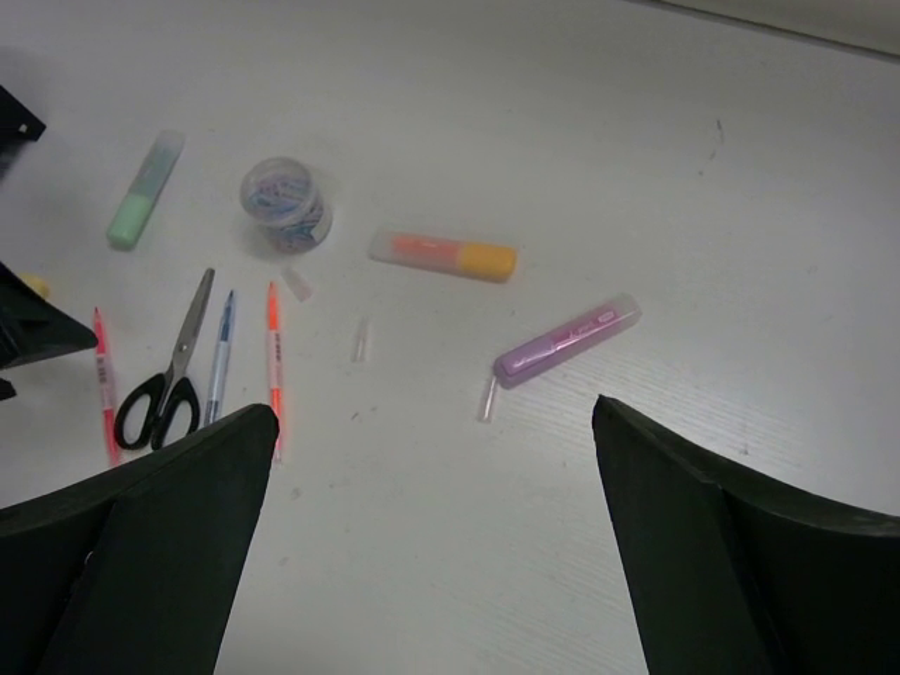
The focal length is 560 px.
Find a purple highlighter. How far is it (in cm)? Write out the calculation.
Location: (616, 315)
Edges: (496, 377), (636, 305)
Size in pixels = sqrt((636 - 496)**2 + (377 - 305)**2) = 157 px
Real size ~ 12.0 cm
Distance = focal length * real size / size in pixels = 560 * 12.0 / 157 = 42.8 cm
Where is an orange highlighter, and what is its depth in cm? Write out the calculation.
Location: (467, 259)
Edges: (372, 243), (515, 266)
Size in pixels = sqrt((515 - 372)**2 + (266 - 243)**2) = 145 px
Real size ~ 12.0 cm
Distance = focal length * real size / size in pixels = 560 * 12.0 / 145 = 46.3 cm
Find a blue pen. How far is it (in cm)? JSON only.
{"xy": [222, 348], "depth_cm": 44.0}
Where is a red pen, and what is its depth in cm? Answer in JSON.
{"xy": [104, 364], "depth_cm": 44.5}
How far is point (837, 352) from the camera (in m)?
0.407
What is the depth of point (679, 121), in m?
0.483
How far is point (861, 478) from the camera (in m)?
0.378
